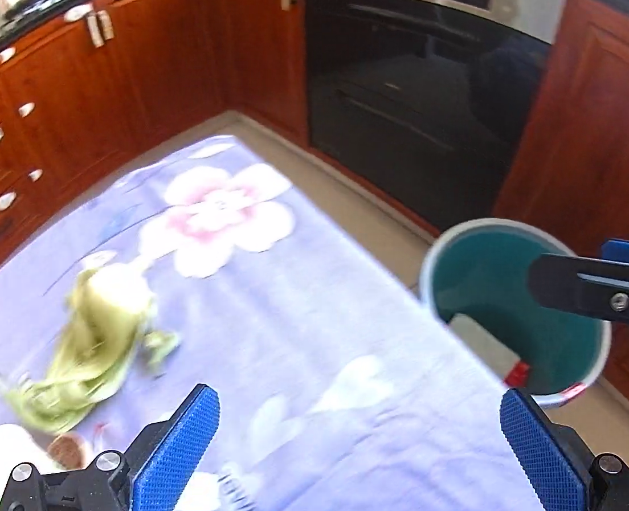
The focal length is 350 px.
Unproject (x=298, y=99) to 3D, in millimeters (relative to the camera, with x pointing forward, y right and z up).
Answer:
(971, -56, 464)

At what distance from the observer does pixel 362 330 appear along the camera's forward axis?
0.250m

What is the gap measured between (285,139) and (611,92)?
1021 millimetres

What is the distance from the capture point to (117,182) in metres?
0.402

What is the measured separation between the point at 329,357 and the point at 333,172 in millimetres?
896

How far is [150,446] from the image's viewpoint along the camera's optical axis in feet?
0.237

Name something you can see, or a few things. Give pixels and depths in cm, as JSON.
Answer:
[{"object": "lilac flowered tablecloth", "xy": [310, 355], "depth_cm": 24.1}, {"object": "dark oven", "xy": [413, 93], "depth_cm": 64.6}, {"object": "teal-lined bin", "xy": [487, 277], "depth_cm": 44.5}, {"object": "crumpled green scrap", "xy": [88, 344], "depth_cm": 22.7}]

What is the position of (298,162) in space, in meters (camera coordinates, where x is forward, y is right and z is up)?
(1.176, -0.058, 0.320)

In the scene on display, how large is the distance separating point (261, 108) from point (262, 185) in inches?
37.16

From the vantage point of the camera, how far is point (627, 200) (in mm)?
380

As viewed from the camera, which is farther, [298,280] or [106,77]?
[106,77]

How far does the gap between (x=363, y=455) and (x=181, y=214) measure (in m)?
0.284

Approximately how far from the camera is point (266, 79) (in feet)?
3.405

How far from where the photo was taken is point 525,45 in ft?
1.299

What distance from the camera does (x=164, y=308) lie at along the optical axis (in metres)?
0.274

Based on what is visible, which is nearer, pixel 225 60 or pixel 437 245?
pixel 437 245

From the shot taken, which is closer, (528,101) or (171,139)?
(528,101)

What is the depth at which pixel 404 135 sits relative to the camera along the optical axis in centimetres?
74.1
